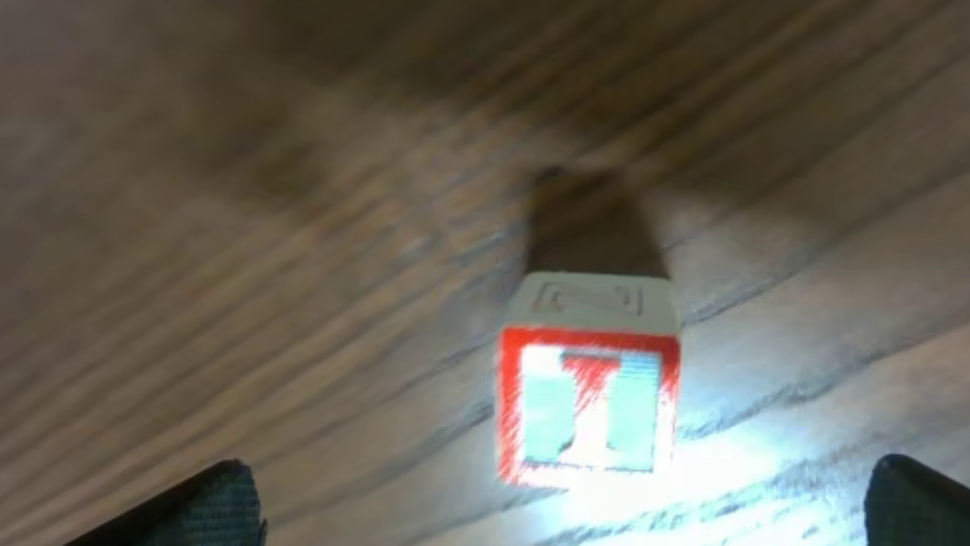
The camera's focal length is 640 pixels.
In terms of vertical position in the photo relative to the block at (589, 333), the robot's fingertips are further down.
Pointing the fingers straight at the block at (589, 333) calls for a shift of 1 centimetre to the right and 2 centimetres up.
